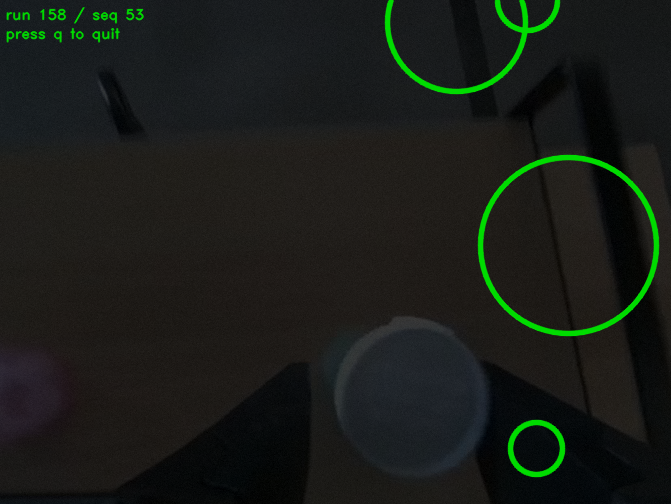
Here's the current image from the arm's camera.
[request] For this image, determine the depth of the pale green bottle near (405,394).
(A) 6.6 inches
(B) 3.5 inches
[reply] B
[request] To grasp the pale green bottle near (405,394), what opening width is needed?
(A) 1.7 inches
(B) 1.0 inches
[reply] B
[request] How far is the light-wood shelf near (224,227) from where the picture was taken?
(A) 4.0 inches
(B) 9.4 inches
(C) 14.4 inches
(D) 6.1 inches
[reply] D
